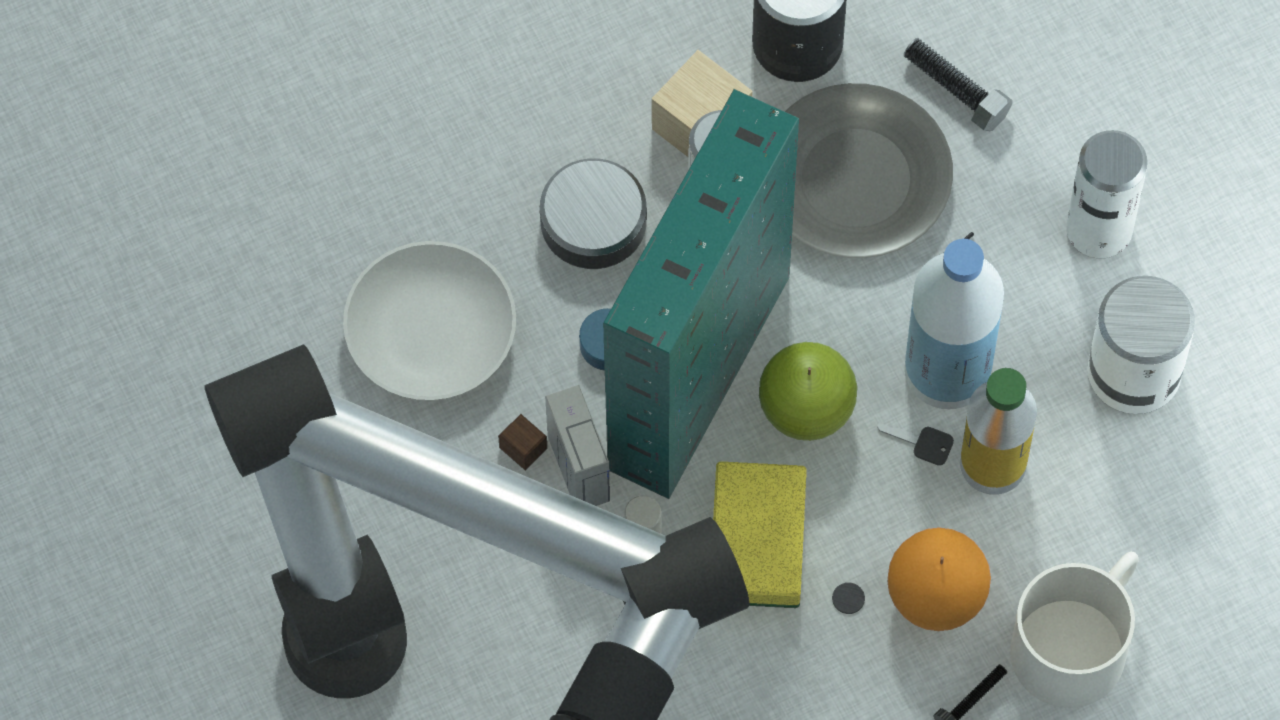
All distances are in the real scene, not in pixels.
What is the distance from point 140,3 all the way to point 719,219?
64.2cm

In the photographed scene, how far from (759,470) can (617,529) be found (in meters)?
0.274

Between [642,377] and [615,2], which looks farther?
[615,2]

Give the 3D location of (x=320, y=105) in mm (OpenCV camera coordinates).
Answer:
(-258, -206, 3838)

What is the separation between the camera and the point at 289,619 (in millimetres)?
3570

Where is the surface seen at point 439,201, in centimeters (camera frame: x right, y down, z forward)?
(-16.1, -12.7, 380.4)

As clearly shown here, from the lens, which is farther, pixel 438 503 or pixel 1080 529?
pixel 1080 529

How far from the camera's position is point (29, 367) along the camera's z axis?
147.64 inches

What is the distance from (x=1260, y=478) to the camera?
370.9cm

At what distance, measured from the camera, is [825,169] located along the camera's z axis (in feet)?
12.497

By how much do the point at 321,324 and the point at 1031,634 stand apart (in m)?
0.613

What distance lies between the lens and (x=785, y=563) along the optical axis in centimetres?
365.1

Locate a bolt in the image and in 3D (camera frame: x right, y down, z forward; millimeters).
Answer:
(972, 696), at (254, 257, 3624)

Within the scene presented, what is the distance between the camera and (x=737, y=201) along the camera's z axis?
11.417 ft

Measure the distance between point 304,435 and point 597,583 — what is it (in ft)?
0.778

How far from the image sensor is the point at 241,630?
144.25 inches

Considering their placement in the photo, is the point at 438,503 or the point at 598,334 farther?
the point at 598,334

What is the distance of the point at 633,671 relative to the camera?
11.129 ft
